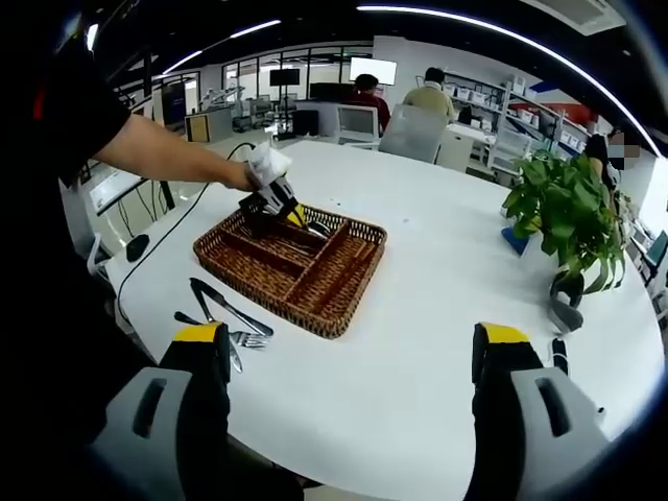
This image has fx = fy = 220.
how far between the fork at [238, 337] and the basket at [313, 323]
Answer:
around 0.132m
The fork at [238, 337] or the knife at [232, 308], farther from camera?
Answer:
the knife
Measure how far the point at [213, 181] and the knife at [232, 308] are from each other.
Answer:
around 0.263m
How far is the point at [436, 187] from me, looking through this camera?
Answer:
around 0.873m
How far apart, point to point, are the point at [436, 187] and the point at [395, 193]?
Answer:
around 0.238m
